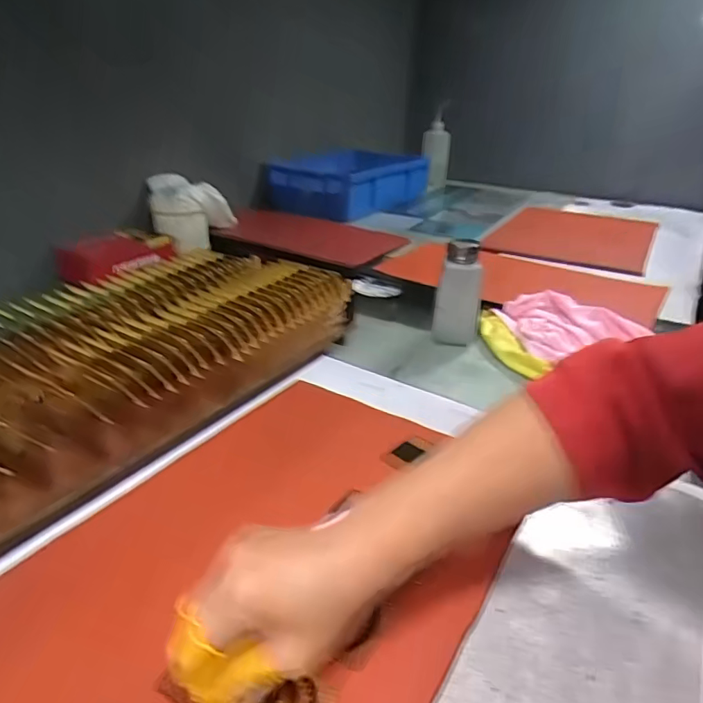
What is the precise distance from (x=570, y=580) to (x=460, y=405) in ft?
0.707

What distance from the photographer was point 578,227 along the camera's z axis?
1.178 metres

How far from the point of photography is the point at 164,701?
26.0 centimetres

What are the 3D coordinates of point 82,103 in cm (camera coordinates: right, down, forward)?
(-58.6, -54.1, 111.3)

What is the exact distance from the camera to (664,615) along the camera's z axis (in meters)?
0.321

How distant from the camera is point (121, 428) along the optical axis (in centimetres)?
40.2

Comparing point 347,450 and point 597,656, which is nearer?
point 597,656

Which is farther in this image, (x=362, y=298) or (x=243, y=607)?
(x=362, y=298)

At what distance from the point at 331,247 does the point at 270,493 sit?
73.3cm

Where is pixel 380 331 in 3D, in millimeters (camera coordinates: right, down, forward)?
(39, -26, 680)

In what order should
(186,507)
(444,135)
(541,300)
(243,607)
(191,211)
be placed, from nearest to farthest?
(243,607)
(186,507)
(541,300)
(191,211)
(444,135)

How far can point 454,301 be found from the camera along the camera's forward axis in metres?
0.638

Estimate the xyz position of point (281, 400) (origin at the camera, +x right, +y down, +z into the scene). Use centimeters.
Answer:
(-7.1, 5.0, 52.0)

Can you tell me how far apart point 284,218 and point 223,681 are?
3.016ft

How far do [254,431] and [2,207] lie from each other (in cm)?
108.6

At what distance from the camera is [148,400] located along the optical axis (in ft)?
1.357

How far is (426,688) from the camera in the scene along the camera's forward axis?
0.910ft

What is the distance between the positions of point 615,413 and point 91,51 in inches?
56.22

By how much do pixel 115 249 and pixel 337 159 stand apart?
2.112ft

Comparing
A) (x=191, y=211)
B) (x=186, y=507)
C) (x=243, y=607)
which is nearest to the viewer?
(x=243, y=607)

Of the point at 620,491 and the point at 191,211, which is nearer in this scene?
the point at 620,491

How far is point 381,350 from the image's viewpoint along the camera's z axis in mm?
632

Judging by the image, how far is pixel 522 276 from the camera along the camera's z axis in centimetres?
86.2
